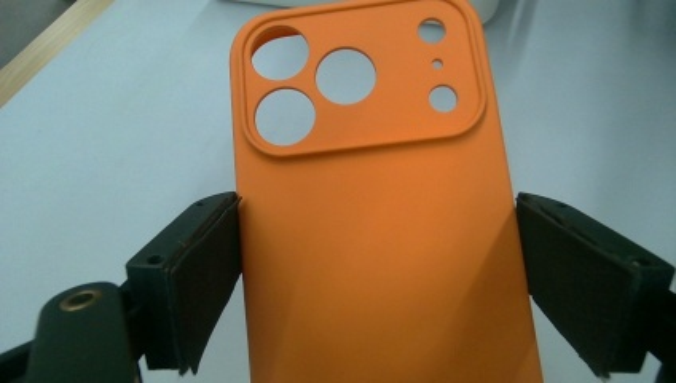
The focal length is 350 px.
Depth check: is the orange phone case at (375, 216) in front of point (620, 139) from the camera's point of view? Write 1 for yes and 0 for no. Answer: 1
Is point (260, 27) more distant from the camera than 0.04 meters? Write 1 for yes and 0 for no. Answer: 1
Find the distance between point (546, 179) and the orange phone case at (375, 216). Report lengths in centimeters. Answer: Somewhere around 16.0 centimeters.
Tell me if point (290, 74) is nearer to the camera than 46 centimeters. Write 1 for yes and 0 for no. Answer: 1
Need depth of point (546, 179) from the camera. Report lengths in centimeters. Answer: 19.9 centimeters from the camera.
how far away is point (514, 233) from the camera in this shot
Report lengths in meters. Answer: 0.083 meters.
